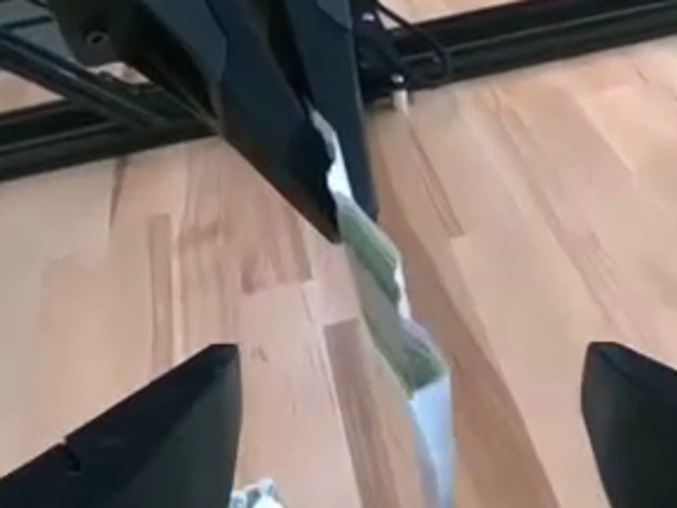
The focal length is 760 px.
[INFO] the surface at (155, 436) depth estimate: 76mm
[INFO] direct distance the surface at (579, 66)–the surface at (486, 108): 93mm
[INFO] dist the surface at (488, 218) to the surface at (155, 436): 434mm
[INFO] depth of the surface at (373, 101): 604mm
